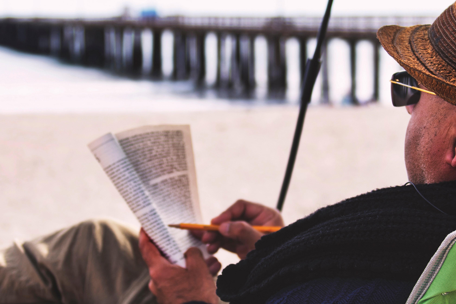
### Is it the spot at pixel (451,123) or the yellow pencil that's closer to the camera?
the spot at pixel (451,123)

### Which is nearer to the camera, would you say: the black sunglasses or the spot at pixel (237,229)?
the black sunglasses

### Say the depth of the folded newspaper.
110.8 cm

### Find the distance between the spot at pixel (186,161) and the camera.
114.4 cm

